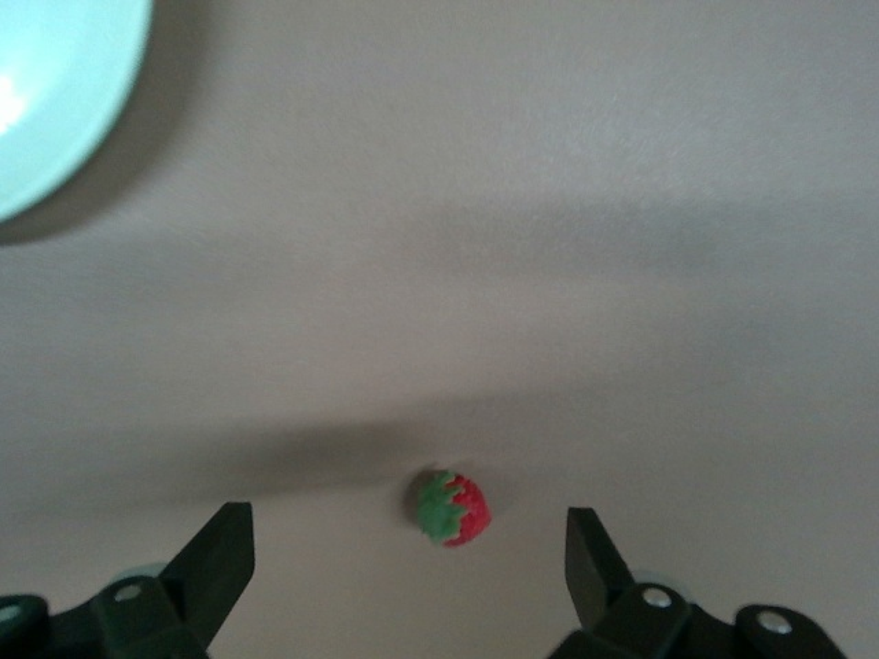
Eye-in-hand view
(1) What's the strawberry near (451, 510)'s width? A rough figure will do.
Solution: Approx. 4 cm.
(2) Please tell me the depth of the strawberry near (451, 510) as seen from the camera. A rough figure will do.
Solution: Approx. 23 cm.
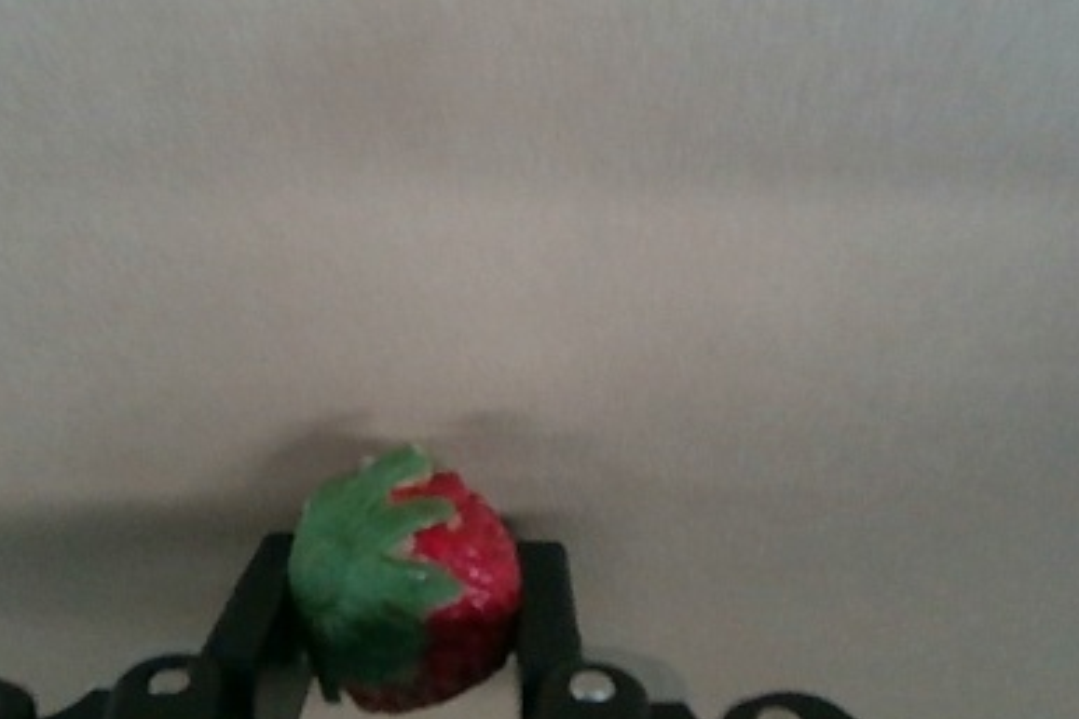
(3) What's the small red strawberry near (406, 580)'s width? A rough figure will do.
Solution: Approx. 3 cm.
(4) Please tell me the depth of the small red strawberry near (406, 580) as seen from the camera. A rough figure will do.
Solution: Approx. 13 cm.
